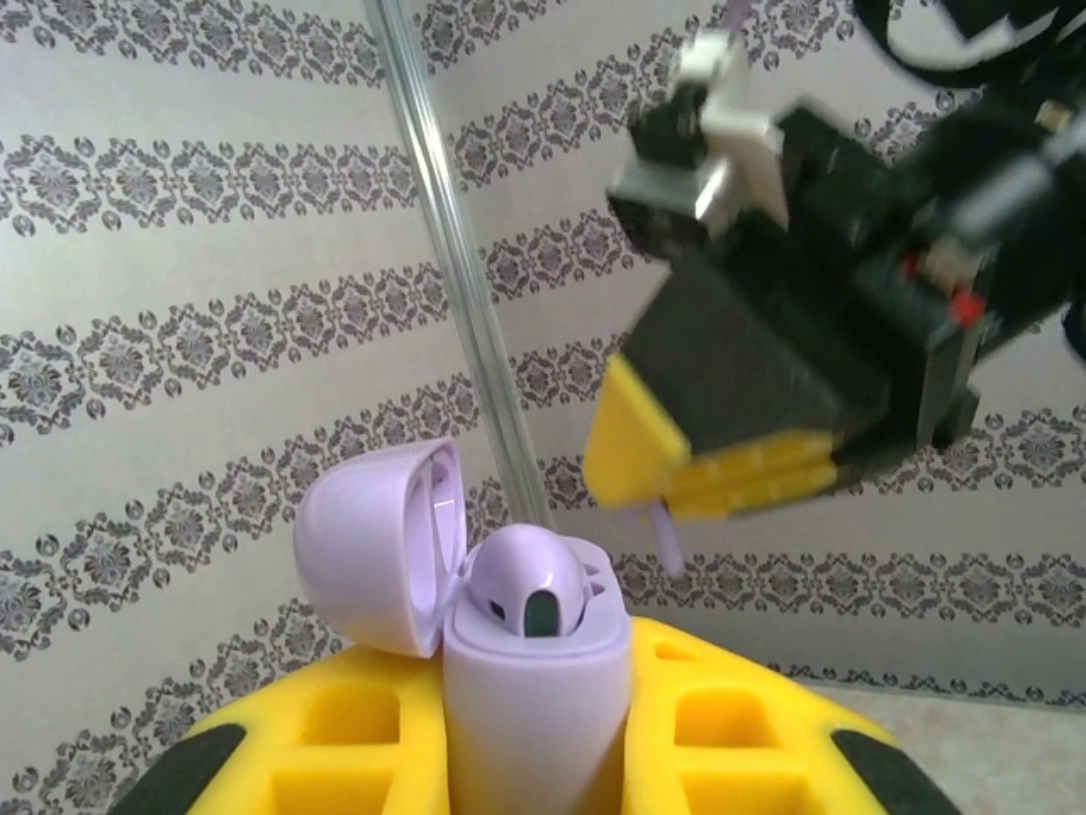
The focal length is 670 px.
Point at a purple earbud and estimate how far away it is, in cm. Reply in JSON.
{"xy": [526, 578], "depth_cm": 6.6}
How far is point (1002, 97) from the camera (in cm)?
16.0
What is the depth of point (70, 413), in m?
0.468
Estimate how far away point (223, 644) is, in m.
0.536
